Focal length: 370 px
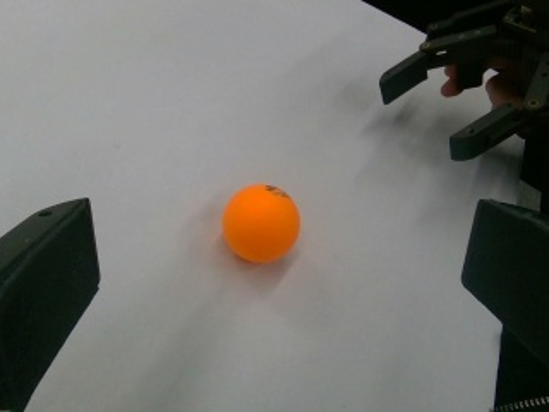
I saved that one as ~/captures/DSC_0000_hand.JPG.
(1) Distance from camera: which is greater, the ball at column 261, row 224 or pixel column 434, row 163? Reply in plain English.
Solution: Pixel column 434, row 163 lies farther out.
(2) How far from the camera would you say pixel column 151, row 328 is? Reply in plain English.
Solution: 164 millimetres from the camera.
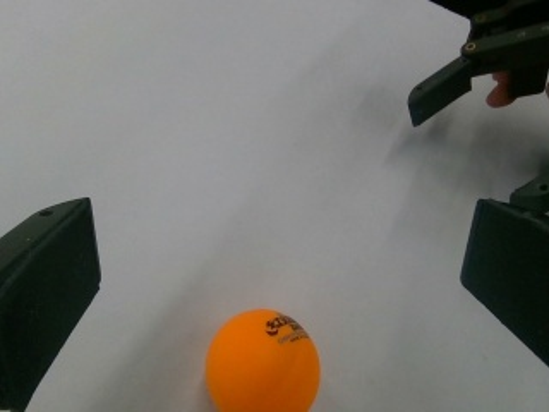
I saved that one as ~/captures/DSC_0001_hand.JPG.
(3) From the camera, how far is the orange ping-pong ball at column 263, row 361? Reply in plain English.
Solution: 116 millimetres from the camera.
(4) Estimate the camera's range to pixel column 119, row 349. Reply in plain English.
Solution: Looks like 139 millimetres.
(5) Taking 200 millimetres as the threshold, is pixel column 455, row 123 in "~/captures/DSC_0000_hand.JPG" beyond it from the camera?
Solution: yes
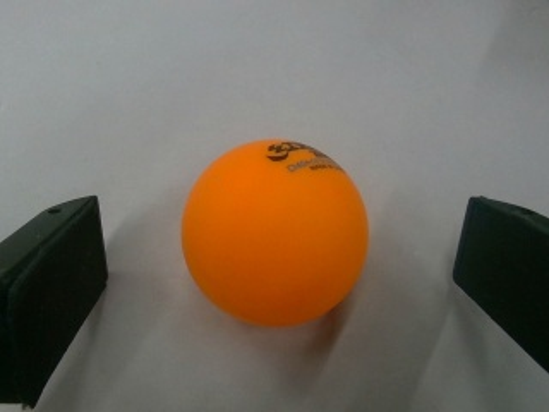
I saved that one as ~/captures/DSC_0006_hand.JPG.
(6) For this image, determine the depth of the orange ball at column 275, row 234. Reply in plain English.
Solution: 66 millimetres.
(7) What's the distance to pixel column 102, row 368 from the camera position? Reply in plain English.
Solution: Estimated at 84 millimetres.
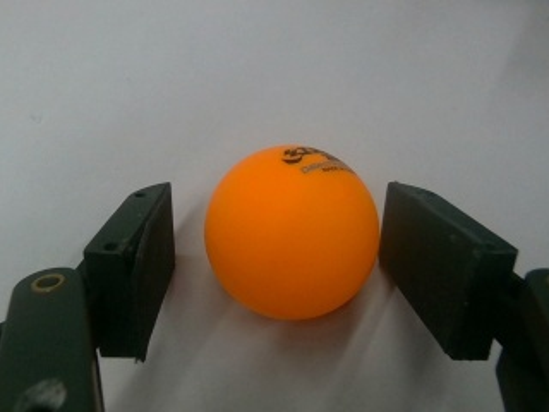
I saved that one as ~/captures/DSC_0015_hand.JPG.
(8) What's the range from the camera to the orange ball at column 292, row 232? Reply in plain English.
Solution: Around 72 millimetres.
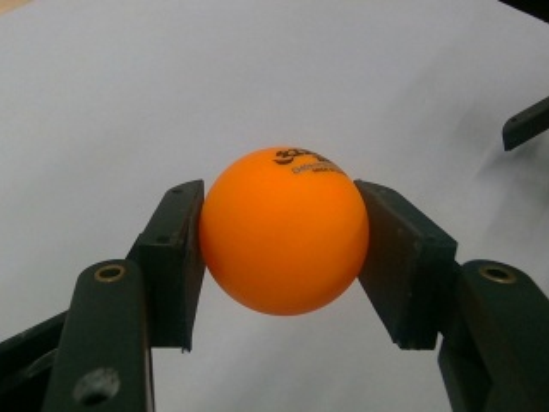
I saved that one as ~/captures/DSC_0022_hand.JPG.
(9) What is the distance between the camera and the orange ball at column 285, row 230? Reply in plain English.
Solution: Looks like 82 millimetres.
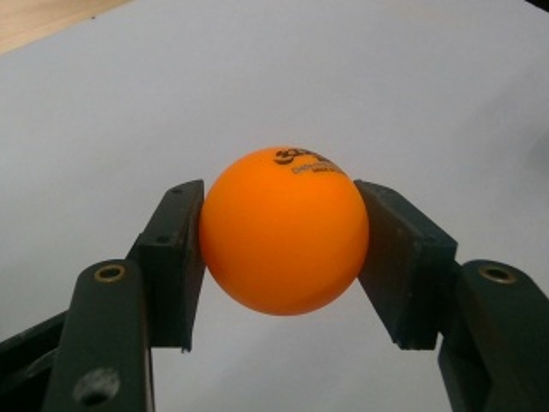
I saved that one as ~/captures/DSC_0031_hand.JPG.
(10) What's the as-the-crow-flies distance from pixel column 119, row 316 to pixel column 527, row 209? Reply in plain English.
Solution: I get 307 millimetres.
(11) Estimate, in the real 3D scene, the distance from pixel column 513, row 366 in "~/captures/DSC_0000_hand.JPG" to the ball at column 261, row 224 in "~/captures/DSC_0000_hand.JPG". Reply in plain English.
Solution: About 164 millimetres apart.
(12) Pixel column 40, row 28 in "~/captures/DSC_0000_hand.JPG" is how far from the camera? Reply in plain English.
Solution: 261 millimetres from the camera.
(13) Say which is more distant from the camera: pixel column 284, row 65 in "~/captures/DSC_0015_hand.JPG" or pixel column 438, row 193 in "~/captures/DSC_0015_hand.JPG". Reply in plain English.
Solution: Pixel column 284, row 65 in "~/captures/DSC_0015_hand.JPG" sits farther back.
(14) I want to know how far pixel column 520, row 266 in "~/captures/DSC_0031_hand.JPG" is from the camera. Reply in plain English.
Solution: 259 millimetres or so.
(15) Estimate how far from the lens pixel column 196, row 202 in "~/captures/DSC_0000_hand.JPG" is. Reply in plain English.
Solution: 214 millimetres or so.
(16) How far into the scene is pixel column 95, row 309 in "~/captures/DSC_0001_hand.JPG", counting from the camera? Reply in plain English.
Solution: Estimated at 144 millimetres.
